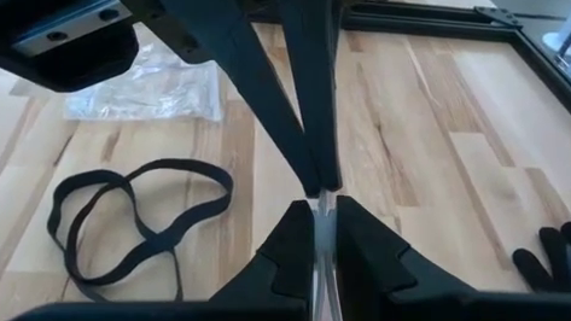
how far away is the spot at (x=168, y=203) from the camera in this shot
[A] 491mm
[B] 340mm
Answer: B
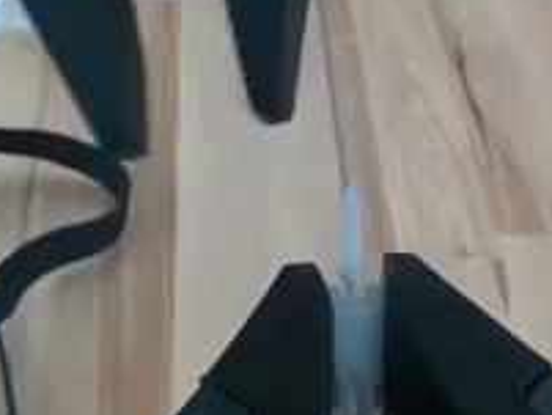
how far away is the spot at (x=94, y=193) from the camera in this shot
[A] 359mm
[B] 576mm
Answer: A
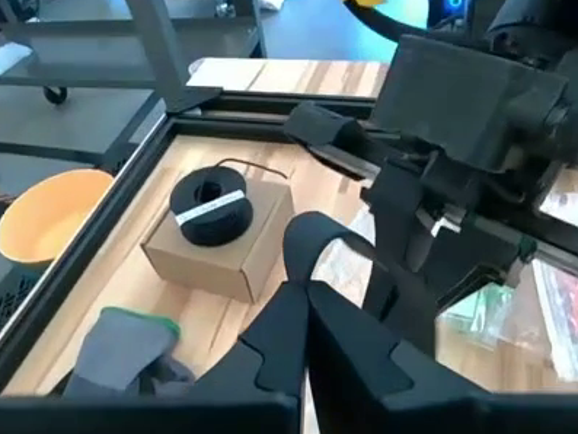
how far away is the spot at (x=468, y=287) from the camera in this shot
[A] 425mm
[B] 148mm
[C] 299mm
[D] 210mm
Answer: D
